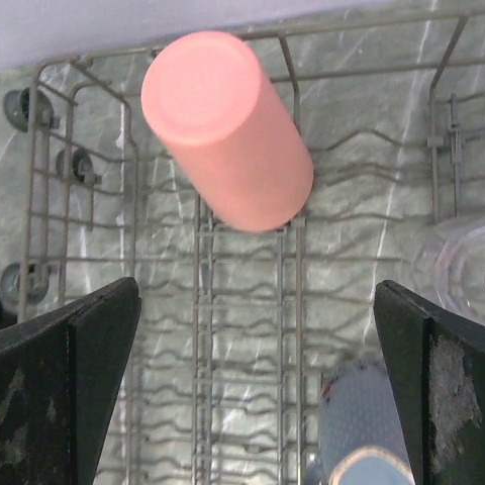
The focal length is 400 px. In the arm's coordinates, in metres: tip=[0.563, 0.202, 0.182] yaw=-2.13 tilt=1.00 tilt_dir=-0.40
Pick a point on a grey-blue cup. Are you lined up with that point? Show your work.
Grey-blue cup: pixel (363, 452)
Where the gripper would land if it went straight down: (319, 282)
Gap right in the image ≈ 0.034 m
Gap up in the image ≈ -0.086 m
Image right, in the arm's axes = (cos(yaw), sin(yaw)) = (cos(-2.13), sin(-2.13)) = (-0.531, -0.848)
Image up, in the arm's axes = (-sin(yaw), cos(yaw)) = (0.848, -0.531)
Move = gap right · image right + gap up · image up = 0.034 · (-0.531, -0.848) + (-0.086) · (0.848, -0.531) = (-0.091, 0.017) m
Goal = tip + move = (0.563, 0.202) + (-0.091, 0.017) = (0.472, 0.219) m
Distance to move = √((-0.091)² + 0.017²) = 0.093 m
Lined up (within 0.02 m)? 0.093 ≥ 0.02, so no
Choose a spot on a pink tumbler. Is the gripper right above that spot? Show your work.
Pink tumbler: pixel (213, 106)
Where the gripper would land if it went straight down: (319, 282)
Gap right in the image ≈ -0.030 m
Gap up in the image ≈ 0.082 m
Image right, in the arm's axes = (cos(yaw), sin(yaw)) = (cos(-2.13), sin(-2.13)) = (-0.531, -0.848)
Image up, in the arm's axes = (-sin(yaw), cos(yaw)) = (0.848, -0.531)
Move = gap right · image right + gap up · image up = -0.030 · (-0.531, -0.848) + 0.082 · (0.848, -0.531) = (0.085, -0.018) m
Goal = tip + move = (0.563, 0.202) + (0.085, -0.018) = (0.648, 0.184) m
Distance to move = √(0.085² + (-0.018)²) = 0.087 m
Lined up (within 0.02 m)? 0.087 ≥ 0.02, so no
